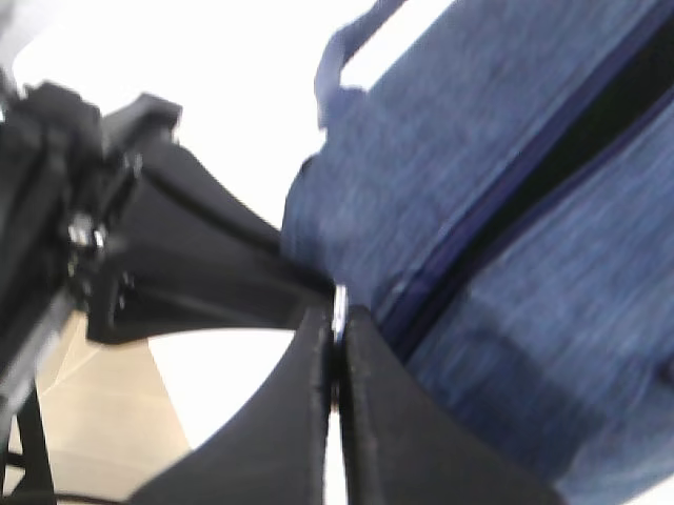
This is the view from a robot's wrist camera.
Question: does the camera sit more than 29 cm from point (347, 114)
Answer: no

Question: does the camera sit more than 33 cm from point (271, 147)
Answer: yes

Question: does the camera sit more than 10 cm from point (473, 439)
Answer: no

